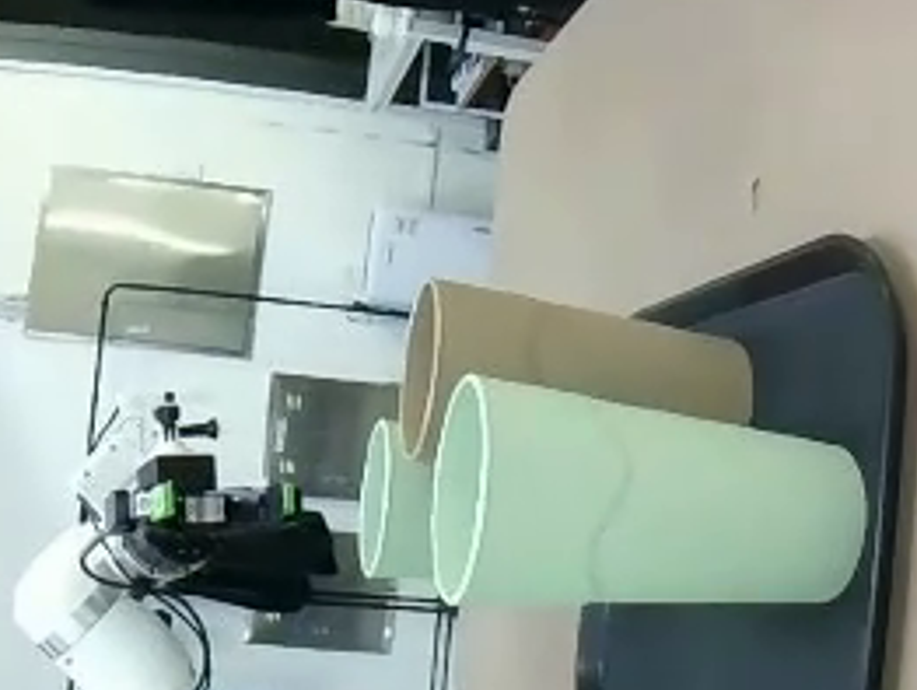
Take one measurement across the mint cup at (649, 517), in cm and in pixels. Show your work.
True size ≈ 7.1 cm
Endpoints: (649, 411), (649, 600)
Size in pixels = 600 - 411 = 189 px
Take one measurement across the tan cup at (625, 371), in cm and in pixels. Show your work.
True size ≈ 16.6 cm
Endpoints: (407, 371), (750, 371)
Size in pixels = 750 - 407 = 343 px
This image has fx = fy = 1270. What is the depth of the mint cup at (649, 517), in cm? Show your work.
Distance from the camera = focal length * true size / size in pixels = 1270 * 7.1 / 189 = 47.7 cm
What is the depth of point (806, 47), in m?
0.562
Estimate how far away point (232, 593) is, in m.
4.066
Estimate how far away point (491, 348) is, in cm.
55.2
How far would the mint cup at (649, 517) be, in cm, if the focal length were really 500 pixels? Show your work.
Distance from the camera = focal length * true size / size in pixels = 500 * 7.1 / 189 = 18.8 cm
